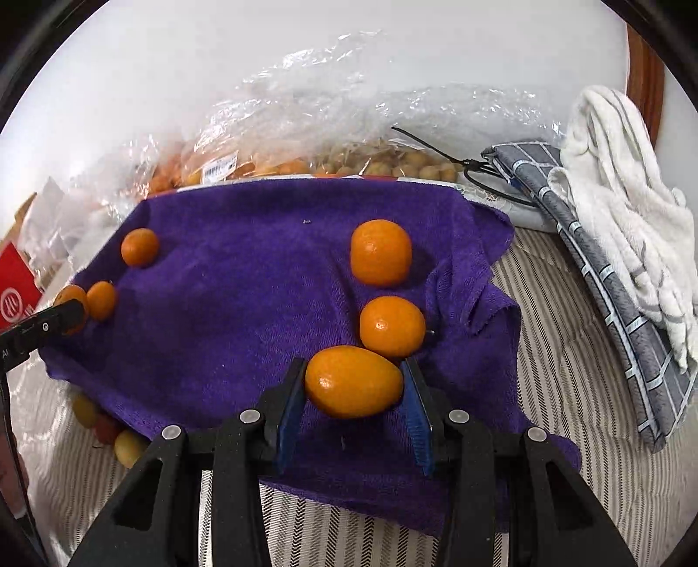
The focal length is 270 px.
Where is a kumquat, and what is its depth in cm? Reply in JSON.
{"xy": [353, 380], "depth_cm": 9.9}
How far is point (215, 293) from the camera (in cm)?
17.3
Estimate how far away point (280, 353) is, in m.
0.142
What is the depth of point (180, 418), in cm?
11.2
